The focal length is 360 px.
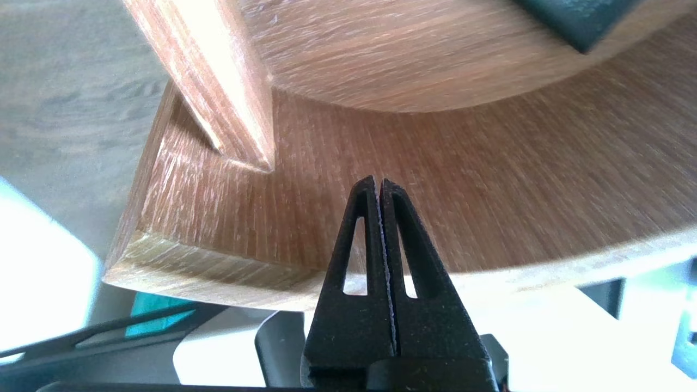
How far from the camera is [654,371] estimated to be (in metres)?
0.170

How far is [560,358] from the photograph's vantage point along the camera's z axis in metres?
0.188

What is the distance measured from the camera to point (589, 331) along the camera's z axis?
0.631 ft
